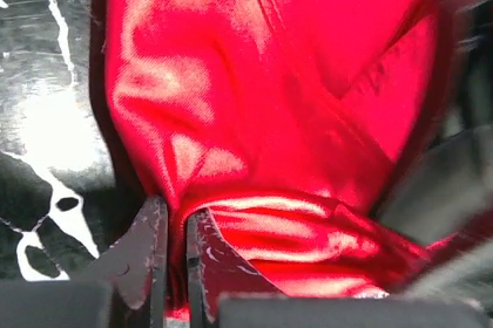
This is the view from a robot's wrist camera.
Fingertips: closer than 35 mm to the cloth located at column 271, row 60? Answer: No
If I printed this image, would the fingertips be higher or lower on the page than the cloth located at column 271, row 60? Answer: Lower
